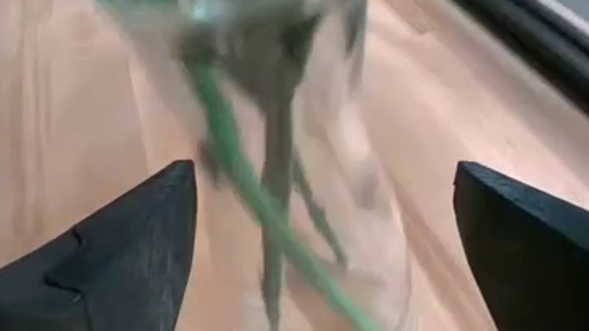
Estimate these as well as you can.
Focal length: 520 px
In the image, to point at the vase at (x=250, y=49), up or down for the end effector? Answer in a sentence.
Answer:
To line up on the vase at (x=250, y=49), the camera view shows the gripper should go up.
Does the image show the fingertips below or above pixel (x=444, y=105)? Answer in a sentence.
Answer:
The fingertips appear below pixel (x=444, y=105) in the image.
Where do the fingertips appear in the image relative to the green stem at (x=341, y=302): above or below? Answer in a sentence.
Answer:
The fingertips appear above the green stem at (x=341, y=302) in the image.
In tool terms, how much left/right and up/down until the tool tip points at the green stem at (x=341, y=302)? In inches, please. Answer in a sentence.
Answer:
To aim the arm at the green stem at (x=341, y=302), jog it 0.3 in right and 2.5 in down.
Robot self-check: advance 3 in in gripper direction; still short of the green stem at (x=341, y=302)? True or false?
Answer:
false
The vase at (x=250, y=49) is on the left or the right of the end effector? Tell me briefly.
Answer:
The vase at (x=250, y=49) lies to the gripper's left.
